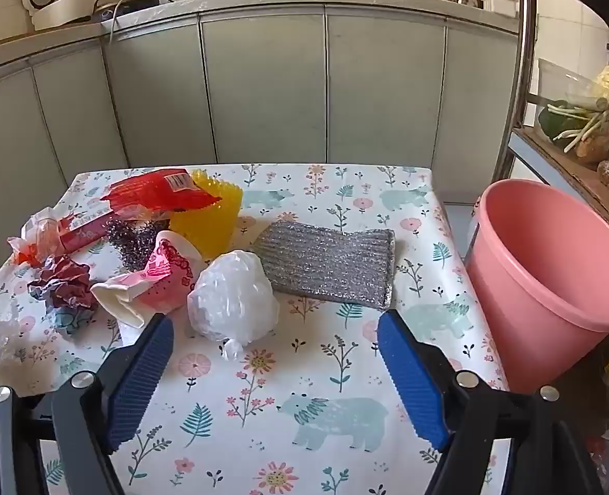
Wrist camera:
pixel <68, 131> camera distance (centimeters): 72
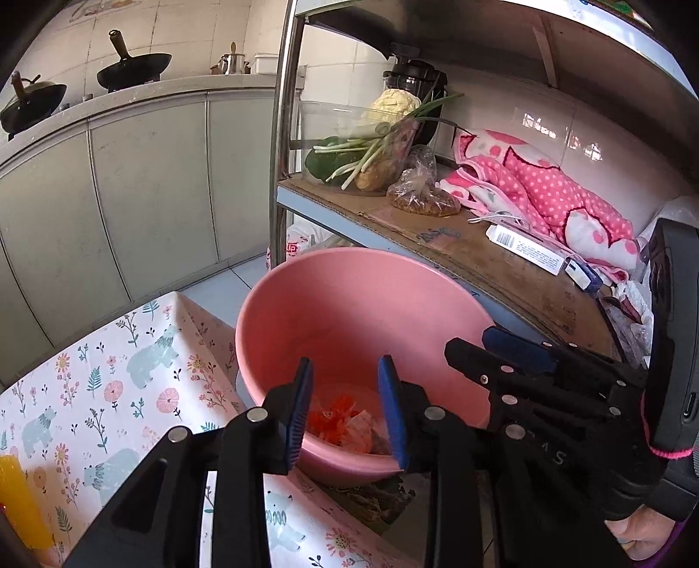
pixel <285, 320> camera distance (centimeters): 27
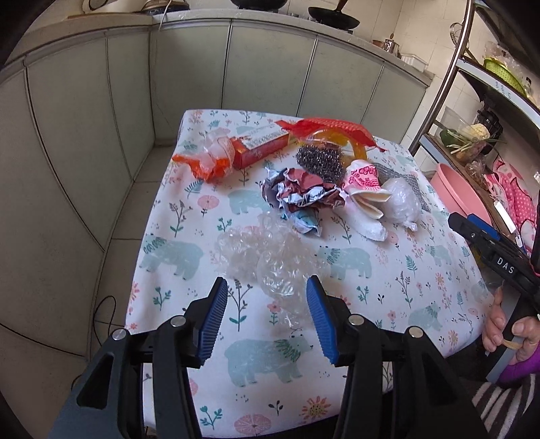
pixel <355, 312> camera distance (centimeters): 17
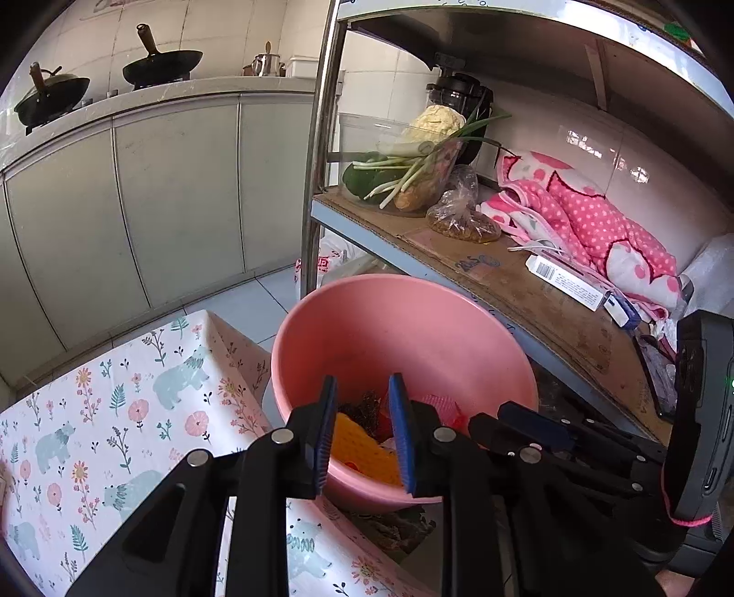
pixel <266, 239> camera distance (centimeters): 100
